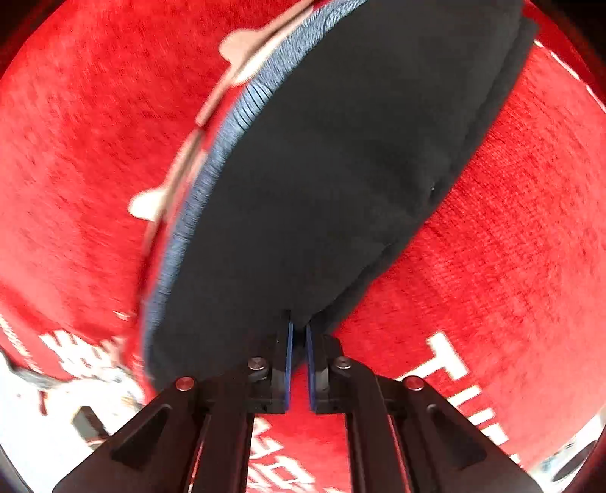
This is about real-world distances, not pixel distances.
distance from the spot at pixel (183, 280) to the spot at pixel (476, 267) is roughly 23.3 centimetres
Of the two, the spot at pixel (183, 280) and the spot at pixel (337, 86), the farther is the spot at pixel (183, 280).
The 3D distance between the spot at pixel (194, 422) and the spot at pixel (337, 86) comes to 17.1 centimetres.
